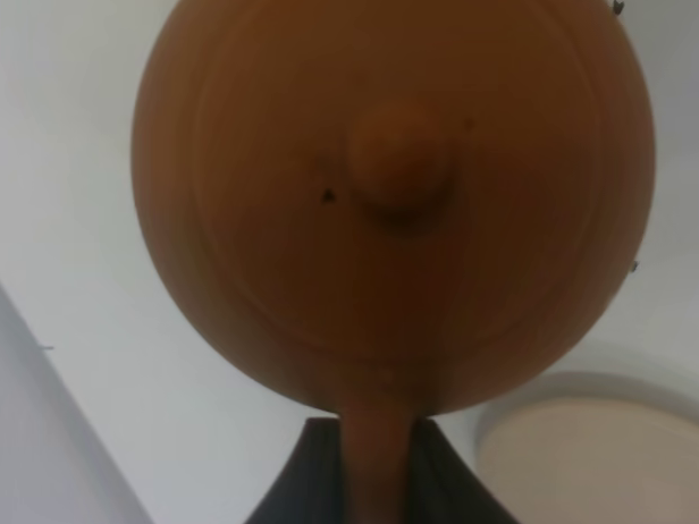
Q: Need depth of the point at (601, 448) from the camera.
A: Estimated at 9.6 inches.
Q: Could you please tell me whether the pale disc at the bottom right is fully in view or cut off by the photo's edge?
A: Cut off by the edge
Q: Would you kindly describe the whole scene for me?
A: A large, round, reddish-brown object with a raised knob in its middle fills much of the view, close to the camera. Behind it is a pale surface with a few small dark marks, and part of a rounded beige shape shows at the bottom right. Dark gripper parts are visible at the bottom edge.
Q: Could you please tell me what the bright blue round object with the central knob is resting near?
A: The round object with the central knob is reddish-brown rather than blue, and it is near a rounded beige shape.
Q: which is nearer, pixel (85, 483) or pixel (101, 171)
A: The closer one is pixel (101, 171).
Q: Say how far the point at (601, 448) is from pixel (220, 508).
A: ~8.7 inches
